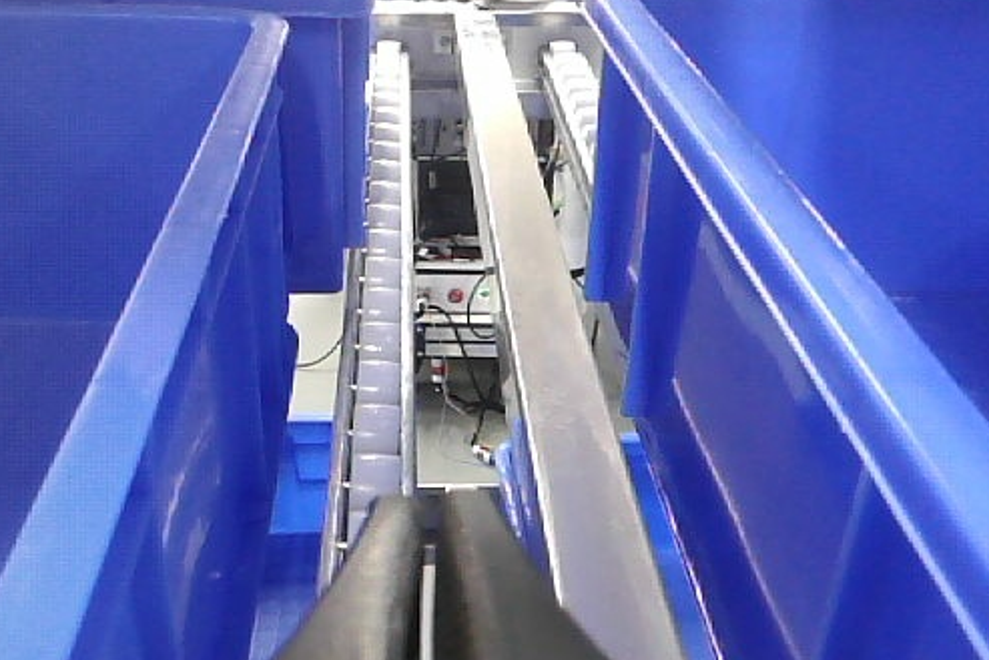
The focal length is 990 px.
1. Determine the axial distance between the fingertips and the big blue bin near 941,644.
51 mm
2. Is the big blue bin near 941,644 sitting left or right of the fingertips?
right
